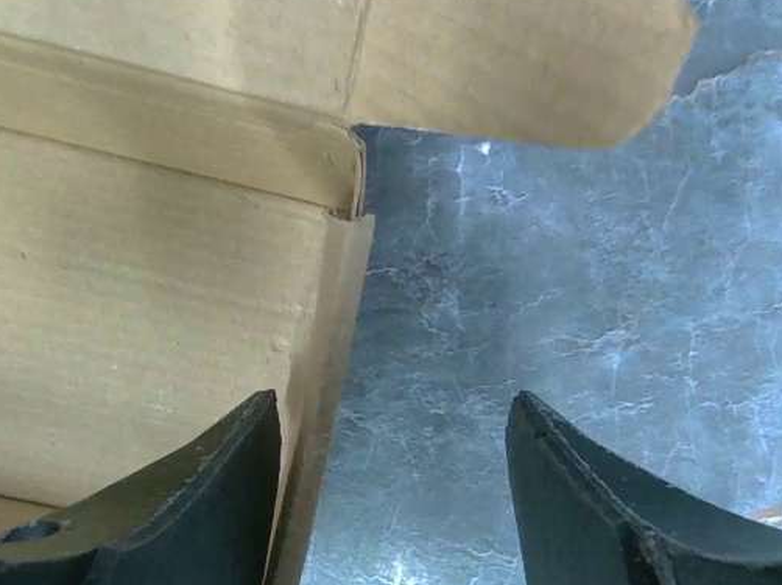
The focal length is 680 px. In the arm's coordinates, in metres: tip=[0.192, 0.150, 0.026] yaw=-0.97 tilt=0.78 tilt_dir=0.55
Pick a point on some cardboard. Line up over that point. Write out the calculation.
Cardboard: pixel (56, 232)
Going straight down, the gripper lands at: (389, 388)
Error right in the image ≈ -0.078 m
Error up in the image ≈ 0.039 m
Image right, in the arm's axes = (cos(yaw), sin(yaw)) = (cos(-0.97), sin(-0.97)) = (0.565, -0.825)
Image up, in the arm's axes = (-sin(yaw), cos(yaw)) = (0.825, 0.565)
Move = error right × image right + error up × image up = -0.078 × (0.565, -0.825) + 0.039 × (0.825, 0.565) = (-0.012, 0.086) m
New position = tip + move = (0.192, 0.150) + (-0.012, 0.086) = (0.180, 0.236) m
Distance to move = √((-0.012)² + 0.086²) = 0.087 m
Lined up to begin with (within 0.02 m)? 0.087 ≥ 0.02, so no
